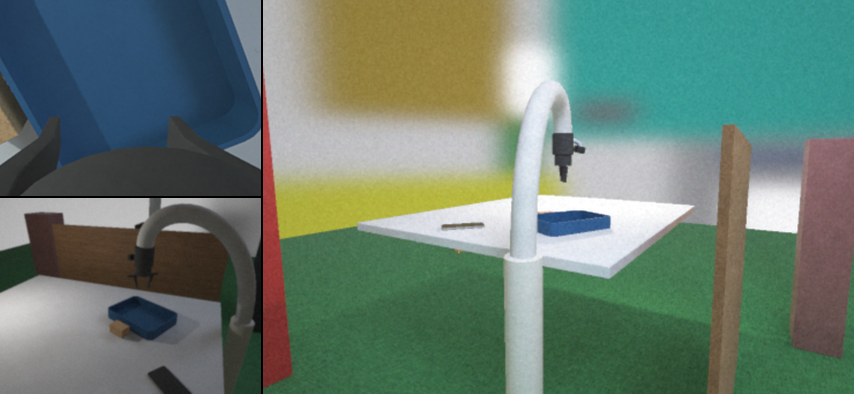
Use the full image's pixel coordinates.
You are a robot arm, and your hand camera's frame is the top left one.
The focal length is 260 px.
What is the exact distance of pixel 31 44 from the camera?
0.242 m

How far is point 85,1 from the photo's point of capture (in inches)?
9.24

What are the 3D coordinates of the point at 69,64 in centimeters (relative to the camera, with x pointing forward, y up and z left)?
(25.5, 3.4, 6.2)

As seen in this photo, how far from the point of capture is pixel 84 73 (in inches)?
10.26

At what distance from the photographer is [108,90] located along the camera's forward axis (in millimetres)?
271

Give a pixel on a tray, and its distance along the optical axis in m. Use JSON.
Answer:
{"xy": [108, 11], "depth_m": 0.241}

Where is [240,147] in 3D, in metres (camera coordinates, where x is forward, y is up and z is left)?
(0.318, -0.050, -0.115)

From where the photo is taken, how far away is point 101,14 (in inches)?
9.50

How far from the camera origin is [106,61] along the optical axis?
0.850ft

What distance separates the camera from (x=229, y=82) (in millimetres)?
284

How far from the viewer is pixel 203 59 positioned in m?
0.272
